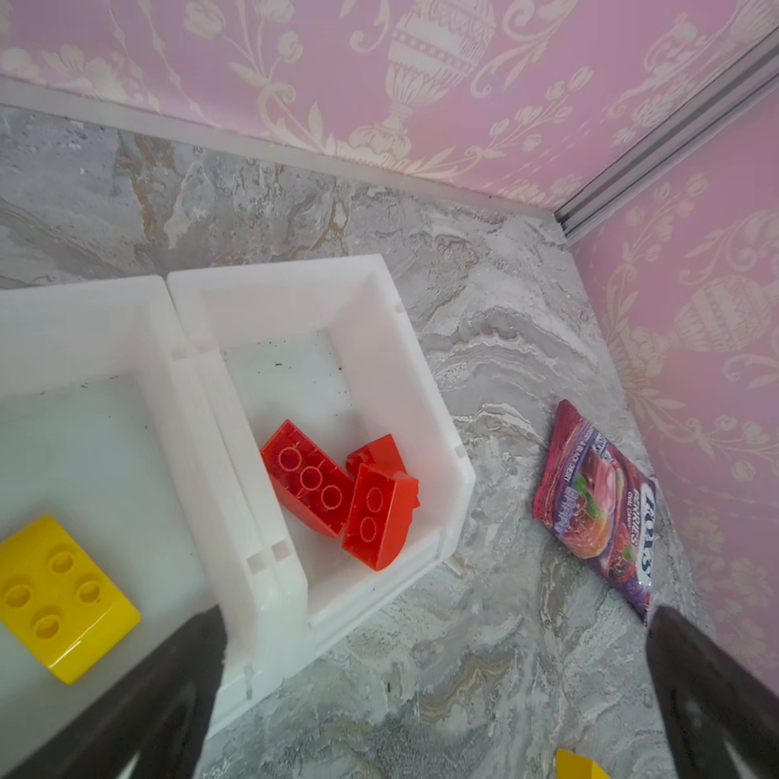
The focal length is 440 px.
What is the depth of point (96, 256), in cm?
25.2
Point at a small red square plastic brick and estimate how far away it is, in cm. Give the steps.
Location: (313, 485)
Edges: (266, 444), (347, 518)
Span in the image = sqrt((347 - 266)**2 + (518 - 444)**2) = 110 px
Real span ~ 6.3 cm
Depth = focal length * real span / span in the image = 440 * 6.3 / 110 = 25.2 cm
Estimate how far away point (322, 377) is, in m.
0.307
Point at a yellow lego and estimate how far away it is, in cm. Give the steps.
Location: (36, 580)
Edges: (2, 542), (105, 653)
Span in the image = sqrt((105 - 2)**2 + (653 - 542)**2) = 151 px
Real span ~ 6.0 cm
Depth = focal length * real span / span in the image = 440 * 6.0 / 151 = 17.5 cm
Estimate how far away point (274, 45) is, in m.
0.304
